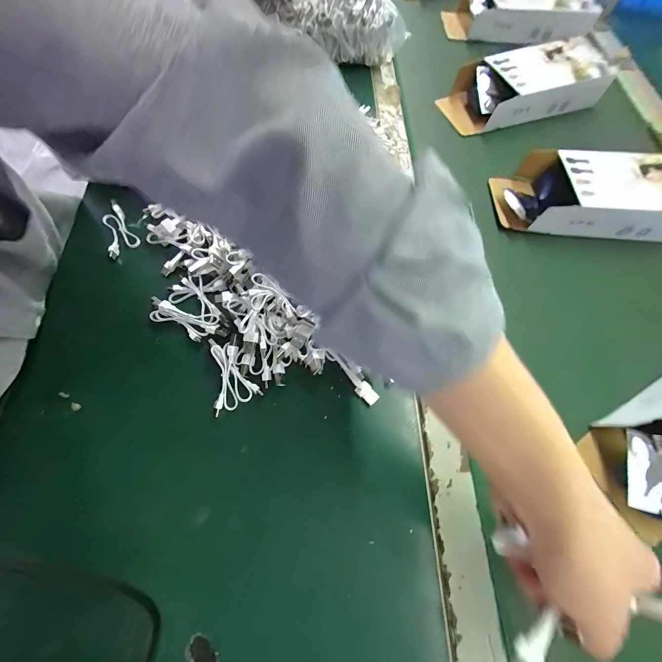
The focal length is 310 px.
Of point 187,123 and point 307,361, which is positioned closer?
point 187,123

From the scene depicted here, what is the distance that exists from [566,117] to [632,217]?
0.755ft

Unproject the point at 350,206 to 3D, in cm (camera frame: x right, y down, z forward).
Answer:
(0.9, -5.6, 14.1)

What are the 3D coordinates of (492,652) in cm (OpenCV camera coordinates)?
(12.1, 24.2, 23.4)

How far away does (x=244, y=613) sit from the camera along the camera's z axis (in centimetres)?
30.7

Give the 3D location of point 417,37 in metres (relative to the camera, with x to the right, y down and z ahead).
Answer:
(0.171, -0.577, 0.613)

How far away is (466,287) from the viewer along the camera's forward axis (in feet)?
0.456

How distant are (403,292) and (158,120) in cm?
13.3

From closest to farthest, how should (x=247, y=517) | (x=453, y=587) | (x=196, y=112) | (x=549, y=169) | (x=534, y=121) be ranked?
1. (x=196, y=112)
2. (x=453, y=587)
3. (x=247, y=517)
4. (x=549, y=169)
5. (x=534, y=121)

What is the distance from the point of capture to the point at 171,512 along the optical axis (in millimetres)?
334

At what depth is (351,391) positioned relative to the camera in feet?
1.019

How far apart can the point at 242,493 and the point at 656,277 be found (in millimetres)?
547

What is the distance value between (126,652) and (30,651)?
7.0cm

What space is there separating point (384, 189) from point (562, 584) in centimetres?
21.1

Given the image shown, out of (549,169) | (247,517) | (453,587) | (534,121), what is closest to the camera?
(453,587)

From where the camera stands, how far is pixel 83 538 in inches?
11.59

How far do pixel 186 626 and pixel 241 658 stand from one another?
0.058 meters

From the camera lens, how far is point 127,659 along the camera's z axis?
0.257 metres

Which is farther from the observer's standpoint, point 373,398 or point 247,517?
point 247,517

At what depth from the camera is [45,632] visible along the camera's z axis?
25.5 cm

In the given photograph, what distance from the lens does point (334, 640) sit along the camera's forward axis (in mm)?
304

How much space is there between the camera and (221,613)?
0.994ft

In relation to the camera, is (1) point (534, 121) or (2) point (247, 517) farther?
(1) point (534, 121)
